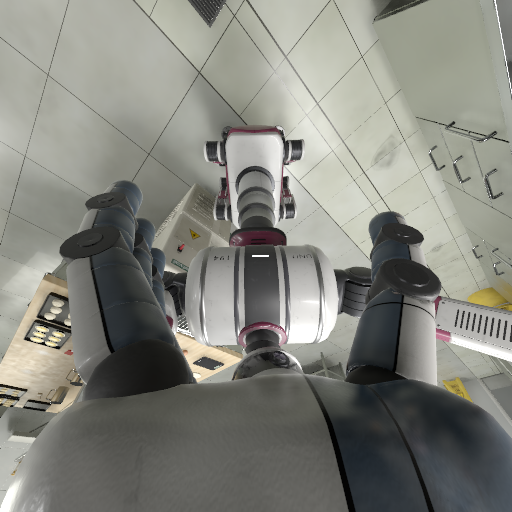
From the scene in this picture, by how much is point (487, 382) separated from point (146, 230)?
6731 mm

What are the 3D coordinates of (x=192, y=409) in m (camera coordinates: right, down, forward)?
(-0.010, 0.023, 0.033)

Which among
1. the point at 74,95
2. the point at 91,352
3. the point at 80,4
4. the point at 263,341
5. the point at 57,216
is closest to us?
the point at 91,352

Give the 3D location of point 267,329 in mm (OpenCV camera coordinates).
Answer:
(23, 144, 422)

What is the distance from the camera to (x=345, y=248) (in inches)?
81.55

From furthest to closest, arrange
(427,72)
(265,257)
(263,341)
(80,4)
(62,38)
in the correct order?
(62,38), (80,4), (427,72), (265,257), (263,341)

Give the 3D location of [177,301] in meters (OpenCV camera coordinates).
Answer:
(-0.184, 0.106, 0.502)

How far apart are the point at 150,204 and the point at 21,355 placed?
153.1 centimetres

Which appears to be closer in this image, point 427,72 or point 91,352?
point 91,352

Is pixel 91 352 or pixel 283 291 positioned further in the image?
pixel 283 291

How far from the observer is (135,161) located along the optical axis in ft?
4.969

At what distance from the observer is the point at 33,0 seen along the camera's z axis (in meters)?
1.031

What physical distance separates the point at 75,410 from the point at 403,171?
2.040 meters

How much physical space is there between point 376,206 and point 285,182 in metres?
0.938

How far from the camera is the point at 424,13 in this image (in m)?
0.739

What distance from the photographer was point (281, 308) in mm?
414

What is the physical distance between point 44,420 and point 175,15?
5929 millimetres

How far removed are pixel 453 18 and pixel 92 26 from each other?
1563 millimetres

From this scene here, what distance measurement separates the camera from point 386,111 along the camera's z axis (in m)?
1.354

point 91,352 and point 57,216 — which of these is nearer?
point 91,352

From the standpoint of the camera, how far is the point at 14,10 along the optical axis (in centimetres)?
105.0

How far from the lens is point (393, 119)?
138.3 cm

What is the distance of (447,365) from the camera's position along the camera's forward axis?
391.3 centimetres
